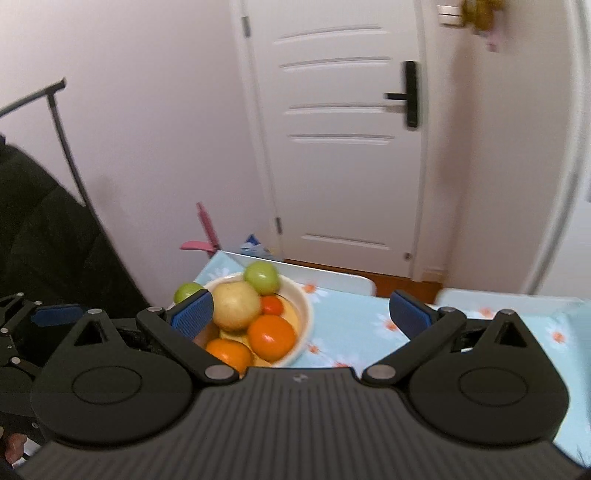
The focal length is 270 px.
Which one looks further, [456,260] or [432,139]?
[456,260]

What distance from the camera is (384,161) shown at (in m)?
1.155

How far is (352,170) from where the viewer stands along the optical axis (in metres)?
1.239

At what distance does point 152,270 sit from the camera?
86.4cm

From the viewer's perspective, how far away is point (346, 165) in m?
1.241

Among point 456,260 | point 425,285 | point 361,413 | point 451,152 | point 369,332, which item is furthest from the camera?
point 425,285

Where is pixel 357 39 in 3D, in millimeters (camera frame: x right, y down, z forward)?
(236, -757, 911)

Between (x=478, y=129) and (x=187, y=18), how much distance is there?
1.161 metres

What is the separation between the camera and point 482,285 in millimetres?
649

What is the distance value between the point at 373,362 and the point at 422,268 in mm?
1203

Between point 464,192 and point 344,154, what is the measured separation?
57.2cm

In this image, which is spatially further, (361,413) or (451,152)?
(451,152)

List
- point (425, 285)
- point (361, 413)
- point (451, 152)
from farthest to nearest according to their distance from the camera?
point (425, 285), point (451, 152), point (361, 413)

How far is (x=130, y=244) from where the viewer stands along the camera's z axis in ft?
2.529

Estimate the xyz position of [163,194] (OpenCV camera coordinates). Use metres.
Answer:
(-0.473, -0.113, 0.881)

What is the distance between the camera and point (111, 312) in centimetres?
52.8

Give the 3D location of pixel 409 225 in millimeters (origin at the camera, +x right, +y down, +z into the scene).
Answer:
(538, -7, 1271)

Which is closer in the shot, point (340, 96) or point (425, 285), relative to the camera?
point (340, 96)

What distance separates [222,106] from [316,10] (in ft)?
1.936

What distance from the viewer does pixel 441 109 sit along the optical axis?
0.929 metres

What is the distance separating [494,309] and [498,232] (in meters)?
0.333

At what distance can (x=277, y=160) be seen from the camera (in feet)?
4.485

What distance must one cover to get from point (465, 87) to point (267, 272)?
103.1 centimetres
